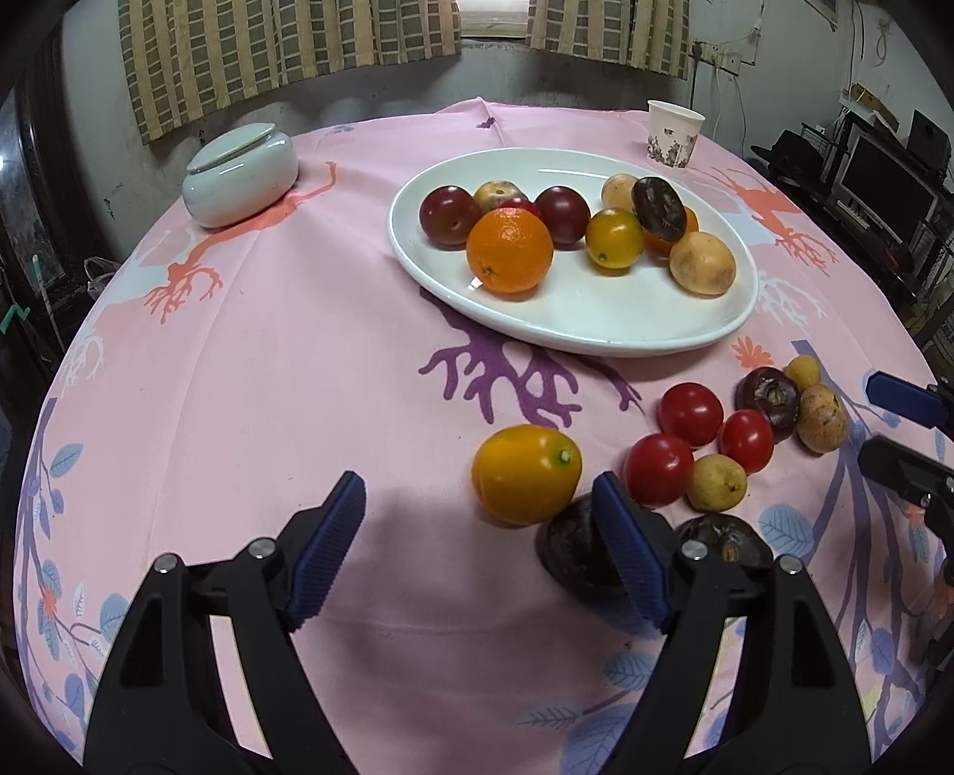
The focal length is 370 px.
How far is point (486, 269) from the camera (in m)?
0.181
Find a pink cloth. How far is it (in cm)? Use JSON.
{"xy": [266, 356], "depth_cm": 18.3}
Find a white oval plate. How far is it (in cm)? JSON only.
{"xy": [584, 310], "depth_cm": 19.3}
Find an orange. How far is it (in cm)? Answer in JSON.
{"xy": [508, 246], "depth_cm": 17.2}
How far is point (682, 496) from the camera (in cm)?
13.6
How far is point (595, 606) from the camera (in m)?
0.113
